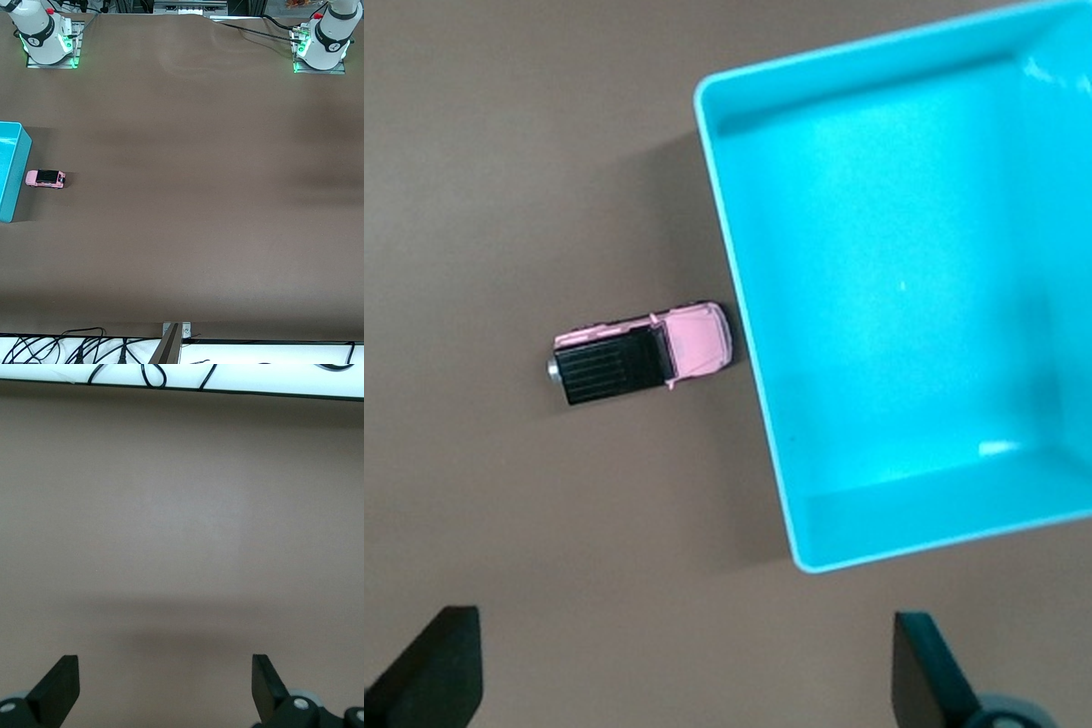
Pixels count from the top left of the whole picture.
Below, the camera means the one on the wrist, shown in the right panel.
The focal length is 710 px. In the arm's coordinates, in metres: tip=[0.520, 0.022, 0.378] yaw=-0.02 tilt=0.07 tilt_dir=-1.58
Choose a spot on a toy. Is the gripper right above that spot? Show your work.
Toy: pixel (645, 351)
Spot straight below the gripper: (719, 359)
Error right in the image ≈ -0.053 m
Error up in the image ≈ 0.008 m
Image right, in the arm's axes = (cos(yaw), sin(yaw)) = (cos(-0.02), sin(-0.02)) = (1.000, -0.020)
Image up, in the arm's axes = (-sin(yaw), cos(yaw)) = (0.020, 1.000)
Move = error right × image right + error up × image up = -0.053 × (1.000, -0.020) + 0.008 × (0.020, 1.000) = (-0.053, 0.009) m
Target = tip + move = (0.520, 0.022) + (-0.053, 0.009) = (0.467, 0.031) m
Distance to move = √((-0.053)² + 0.009²) = 0.054 m
Lined up (within 0.02 m)? 0.054 ≥ 0.02, so no
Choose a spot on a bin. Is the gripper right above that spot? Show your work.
Bin: pixel (1082, 239)
Spot straight below the gripper: (719, 359)
Error right in the image ≈ 0.238 m
Error up in the image ≈ 0.083 m
Image right, in the arm's axes = (cos(yaw), sin(yaw)) = (cos(-0.02), sin(-0.02)) = (1.000, -0.020)
Image up, in the arm's axes = (-sin(yaw), cos(yaw)) = (0.020, 1.000)
Move = error right × image right + error up × image up = 0.238 × (1.000, -0.020) + 0.083 × (0.020, 1.000) = (0.240, 0.078) m
Target = tip + move = (0.520, 0.022) + (0.240, 0.078) = (0.760, 0.100) m
Distance to move = √(0.240² + 0.078²) = 0.252 m
Lined up (within 0.02 m)? 0.252 ≥ 0.02, so no
